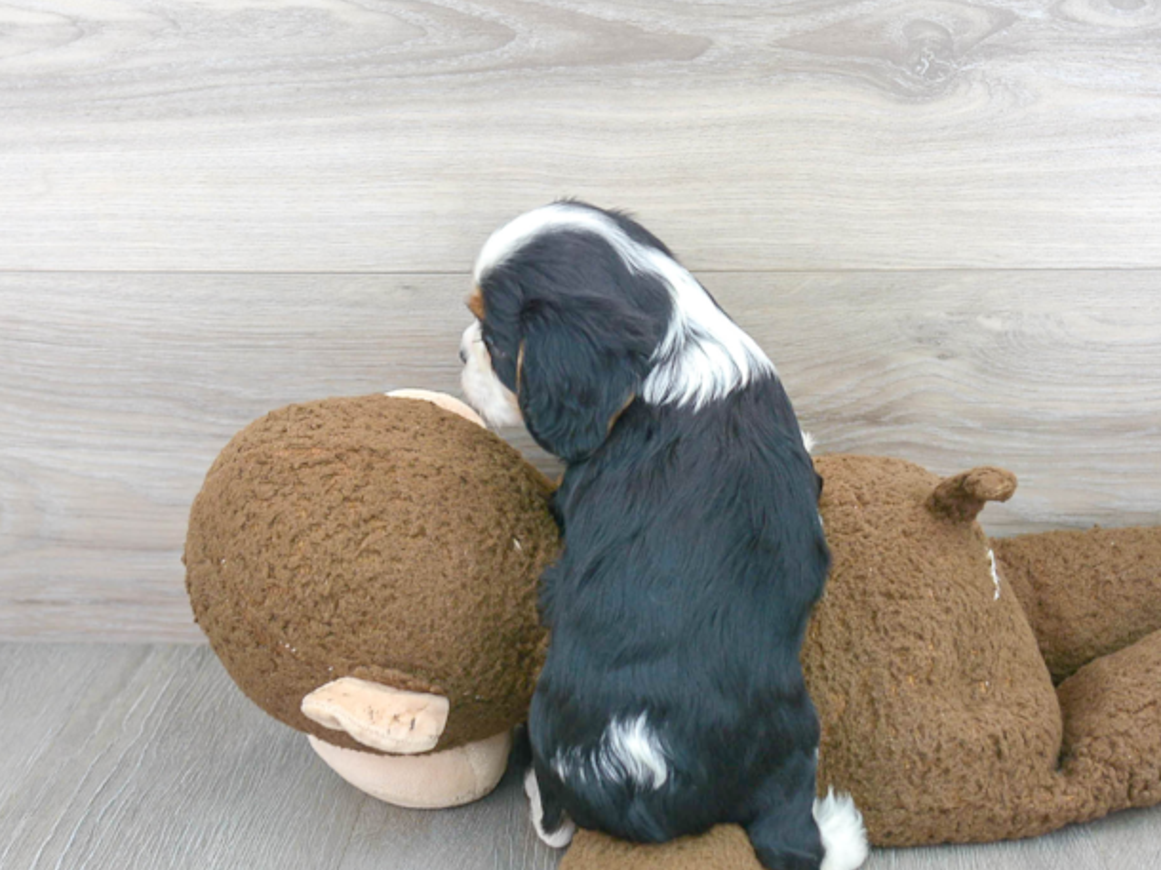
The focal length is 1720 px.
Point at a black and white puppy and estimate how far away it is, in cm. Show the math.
Position in the image: (663, 545)
Endpoints: (577, 202), (766, 865)
Size in the image = sqrt((766 - 577)^2 + (865 - 202)^2) = 689 px
Physical size ≈ 27.0 cm
Distance from the camera = focal length * physical size / size in the image = 1720 * 27.0 / 689 = 67.4 cm
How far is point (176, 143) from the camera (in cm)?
83.0
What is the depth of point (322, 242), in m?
0.84
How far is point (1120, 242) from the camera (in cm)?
82.7
